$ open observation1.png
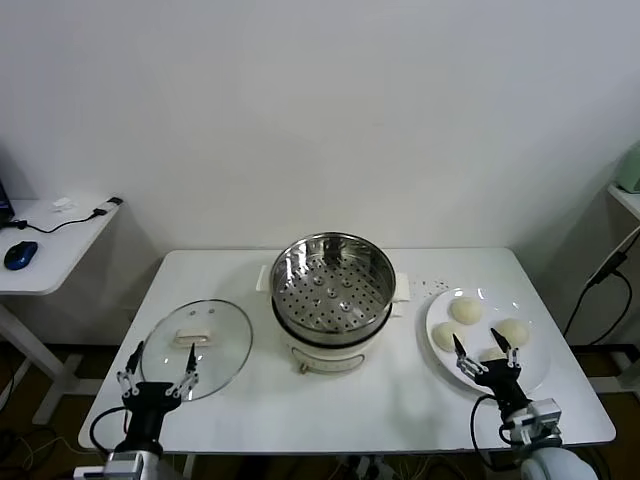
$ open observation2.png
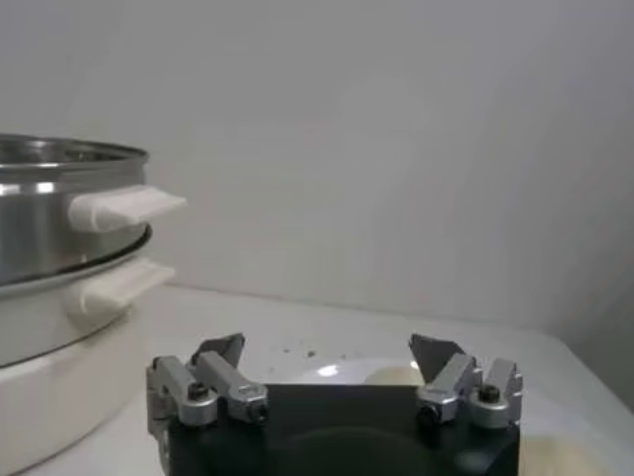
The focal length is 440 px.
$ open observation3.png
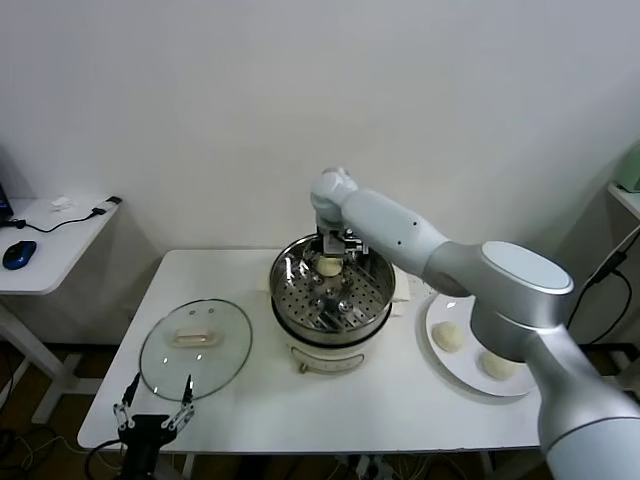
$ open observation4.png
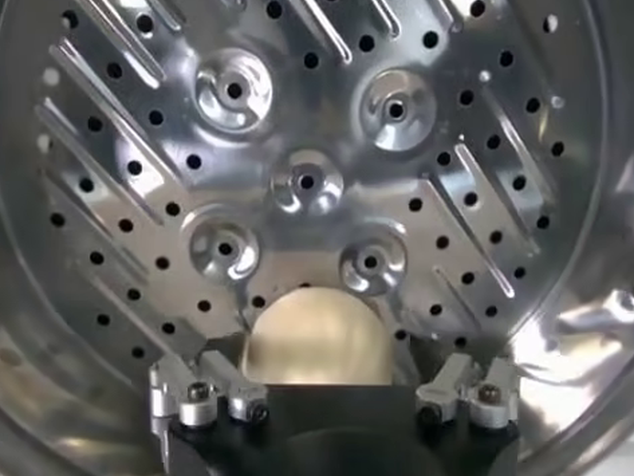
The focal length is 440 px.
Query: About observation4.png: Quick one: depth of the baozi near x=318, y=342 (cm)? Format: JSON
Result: {"answer_cm": 23.0}
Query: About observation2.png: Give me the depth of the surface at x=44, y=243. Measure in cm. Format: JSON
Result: {"answer_cm": 27.1}
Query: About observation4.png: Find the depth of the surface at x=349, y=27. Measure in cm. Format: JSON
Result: {"answer_cm": 19.0}
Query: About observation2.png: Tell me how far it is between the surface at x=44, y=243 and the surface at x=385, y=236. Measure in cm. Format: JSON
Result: {"answer_cm": 43.7}
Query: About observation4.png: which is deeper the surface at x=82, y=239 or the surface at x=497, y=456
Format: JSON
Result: {"answer": "surface at x=82, y=239"}
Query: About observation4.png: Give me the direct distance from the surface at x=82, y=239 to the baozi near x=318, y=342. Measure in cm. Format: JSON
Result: {"answer_cm": 12.9}
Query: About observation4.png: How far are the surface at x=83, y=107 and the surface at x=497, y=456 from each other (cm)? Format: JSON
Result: {"answer_cm": 21.1}
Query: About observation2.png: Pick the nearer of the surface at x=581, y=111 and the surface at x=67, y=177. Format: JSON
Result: {"answer": "surface at x=67, y=177"}
